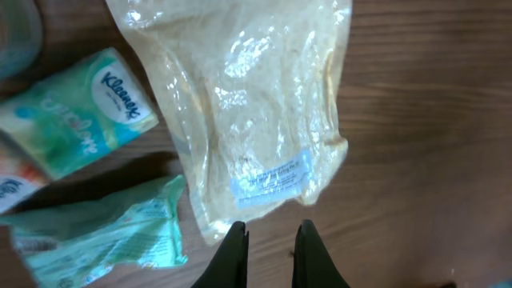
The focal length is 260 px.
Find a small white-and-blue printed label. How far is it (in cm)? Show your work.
Location: (270, 178)
Opposite edges: (235, 198), (308, 168)
Size in pixels = sqrt((308 - 235)**2 + (198 - 168)**2) = 79 px
Physical size ~ 6.7 cm
Distance = focal length * physical size / size in pixels = 260 * 6.7 / 79 = 22.1 cm
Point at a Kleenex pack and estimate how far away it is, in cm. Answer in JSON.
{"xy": [80, 112], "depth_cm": 14.9}
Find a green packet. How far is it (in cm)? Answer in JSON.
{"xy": [95, 235], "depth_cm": 17.9}
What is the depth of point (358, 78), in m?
0.240
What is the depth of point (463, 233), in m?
0.421
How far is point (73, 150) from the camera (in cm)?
15.5
